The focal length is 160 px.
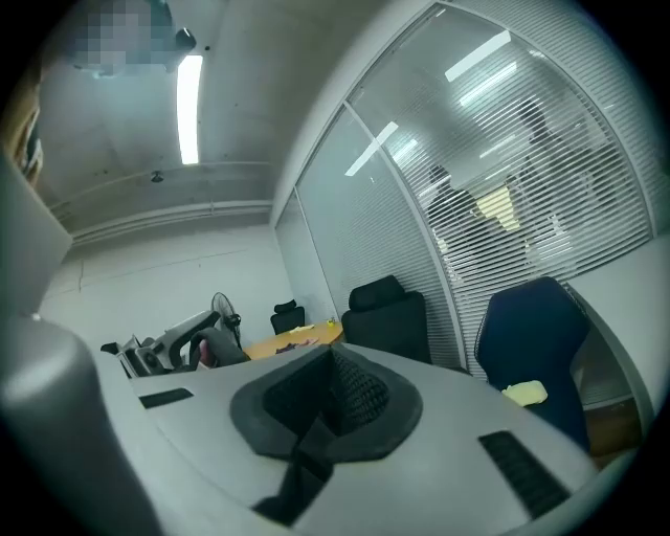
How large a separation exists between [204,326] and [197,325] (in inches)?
0.42

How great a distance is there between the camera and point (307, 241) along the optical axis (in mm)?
1773

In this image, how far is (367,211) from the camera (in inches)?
41.48

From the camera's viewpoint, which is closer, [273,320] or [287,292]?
[273,320]

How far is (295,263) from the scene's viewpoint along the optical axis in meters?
2.120

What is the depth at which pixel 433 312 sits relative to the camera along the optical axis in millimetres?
796

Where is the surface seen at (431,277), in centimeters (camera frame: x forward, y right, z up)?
(78.6, 52.9, -7.4)

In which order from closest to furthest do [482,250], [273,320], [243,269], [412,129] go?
[482,250], [412,129], [273,320], [243,269]

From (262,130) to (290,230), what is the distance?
1.629 metres

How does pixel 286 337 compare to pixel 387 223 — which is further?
pixel 286 337

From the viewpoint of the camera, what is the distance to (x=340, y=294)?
145.4cm

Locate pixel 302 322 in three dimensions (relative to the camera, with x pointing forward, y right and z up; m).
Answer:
(2.017, -0.444, -0.783)

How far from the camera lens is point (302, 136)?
145.7cm

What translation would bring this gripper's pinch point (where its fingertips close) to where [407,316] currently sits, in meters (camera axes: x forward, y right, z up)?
(0.696, 0.406, -0.235)

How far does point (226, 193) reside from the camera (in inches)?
93.47

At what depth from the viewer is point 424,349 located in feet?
2.246

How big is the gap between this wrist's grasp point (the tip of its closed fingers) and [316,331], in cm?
130.8

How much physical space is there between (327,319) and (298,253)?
89.0 cm

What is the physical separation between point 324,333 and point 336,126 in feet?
5.635

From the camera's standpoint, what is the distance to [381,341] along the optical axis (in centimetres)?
82.5

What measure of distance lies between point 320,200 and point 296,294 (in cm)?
143.5

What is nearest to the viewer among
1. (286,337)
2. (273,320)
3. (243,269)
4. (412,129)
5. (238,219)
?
(412,129)

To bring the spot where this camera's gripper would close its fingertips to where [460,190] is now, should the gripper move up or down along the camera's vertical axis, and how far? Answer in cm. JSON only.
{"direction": "up", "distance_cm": 39.9}

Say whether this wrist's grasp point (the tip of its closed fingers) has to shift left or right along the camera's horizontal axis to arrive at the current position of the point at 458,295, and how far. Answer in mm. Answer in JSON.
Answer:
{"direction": "right", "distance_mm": 629}

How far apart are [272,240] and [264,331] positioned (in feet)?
5.020

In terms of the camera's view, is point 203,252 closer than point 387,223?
No

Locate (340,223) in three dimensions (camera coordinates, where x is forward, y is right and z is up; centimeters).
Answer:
(128.8, 4.6, 34.2)
